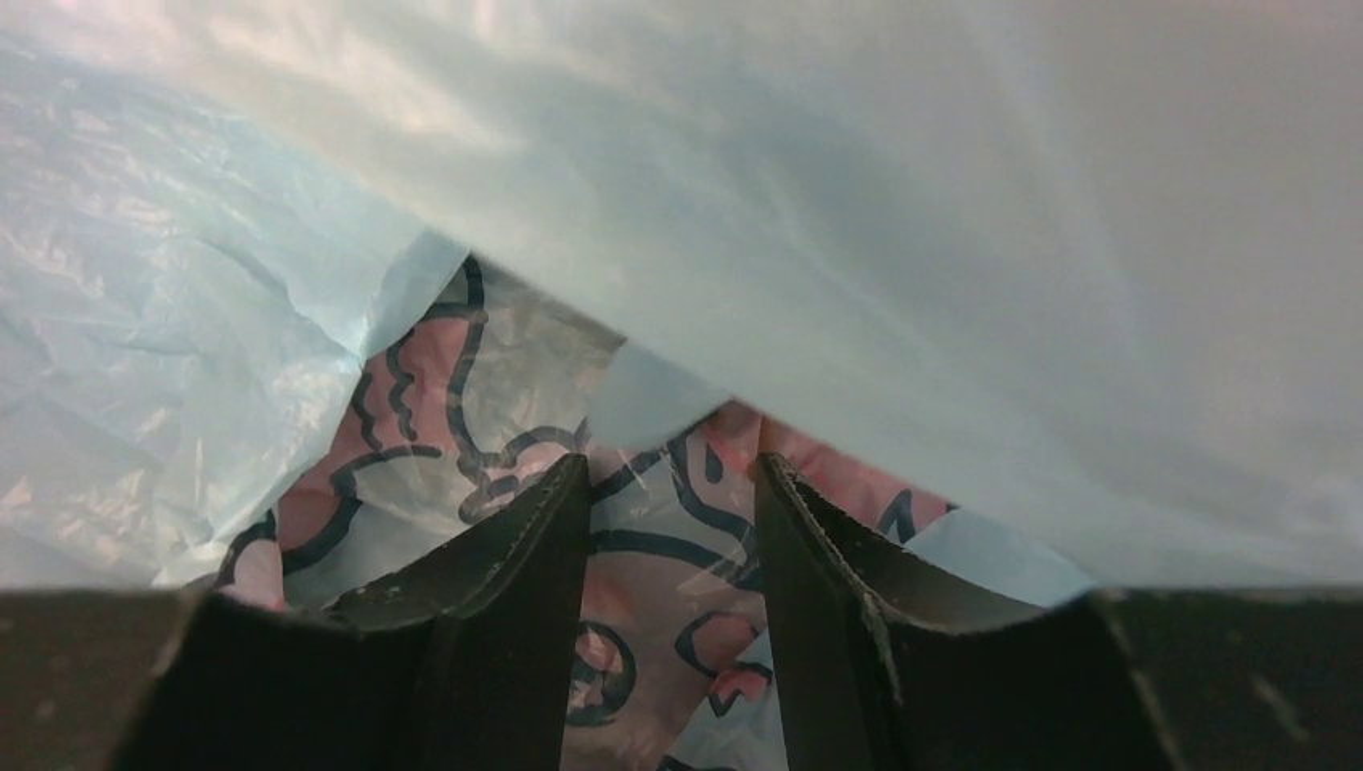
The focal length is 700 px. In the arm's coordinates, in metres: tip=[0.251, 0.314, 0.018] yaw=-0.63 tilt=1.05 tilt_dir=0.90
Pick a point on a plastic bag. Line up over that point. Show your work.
Plastic bag: pixel (995, 204)
Spot straight below the gripper: (672, 468)
Gap right in the image ≈ 0.078 m
Gap up in the image ≈ 0.063 m
Image right, in the arm's axes = (cos(yaw), sin(yaw)) = (cos(-0.63), sin(-0.63)) = (0.808, -0.589)
Image up, in the arm's axes = (-sin(yaw), cos(yaw)) = (0.589, 0.808)
Move = gap right * image right + gap up * image up = 0.078 * (0.808, -0.589) + 0.063 * (0.589, 0.808) = (0.100, 0.005) m
New position = tip + move = (0.251, 0.314) + (0.100, 0.005) = (0.351, 0.319) m
Distance to move = sqrt(0.100^2 + 0.005^2) = 0.100 m
Lined up before moving (within 0.02 m)? 0.100 >= 0.02, so no
